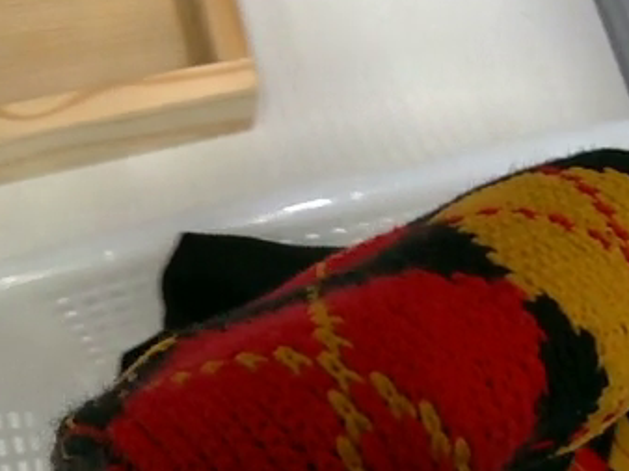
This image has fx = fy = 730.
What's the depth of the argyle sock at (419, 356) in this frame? 0.084 metres
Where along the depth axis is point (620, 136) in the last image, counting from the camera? 0.319 metres
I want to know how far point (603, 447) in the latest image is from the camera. 0.342 metres
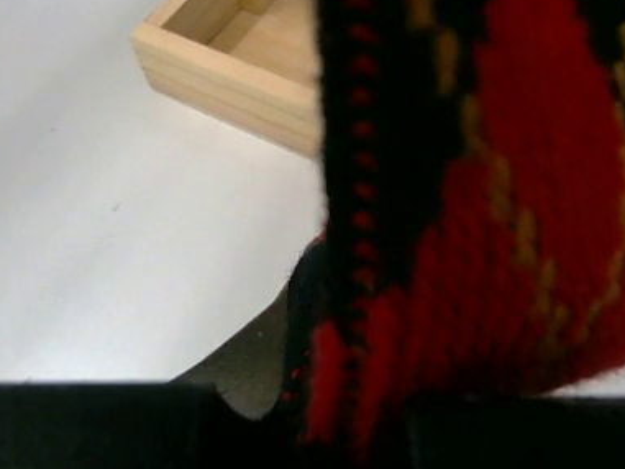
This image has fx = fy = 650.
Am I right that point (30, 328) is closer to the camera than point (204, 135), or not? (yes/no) Yes
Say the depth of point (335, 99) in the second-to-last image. 0.417 metres
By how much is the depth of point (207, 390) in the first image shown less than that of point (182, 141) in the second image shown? 0.351 metres
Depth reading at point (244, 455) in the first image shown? 0.070 metres
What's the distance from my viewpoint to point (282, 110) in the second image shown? 0.384 metres
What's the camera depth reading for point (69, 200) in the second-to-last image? 0.382 metres
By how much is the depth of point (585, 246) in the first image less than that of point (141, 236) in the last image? 0.286 metres
